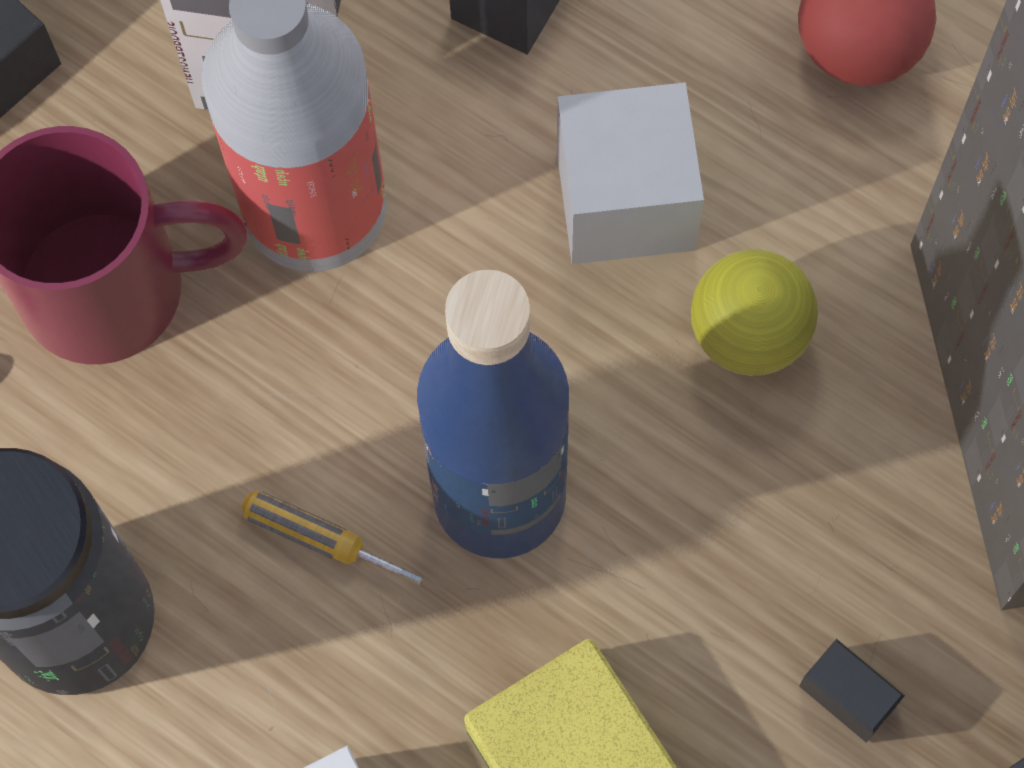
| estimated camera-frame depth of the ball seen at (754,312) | 99 cm |
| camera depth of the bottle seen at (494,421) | 86 cm |
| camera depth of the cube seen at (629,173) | 101 cm |
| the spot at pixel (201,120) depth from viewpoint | 109 cm |
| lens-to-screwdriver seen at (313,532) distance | 100 cm |
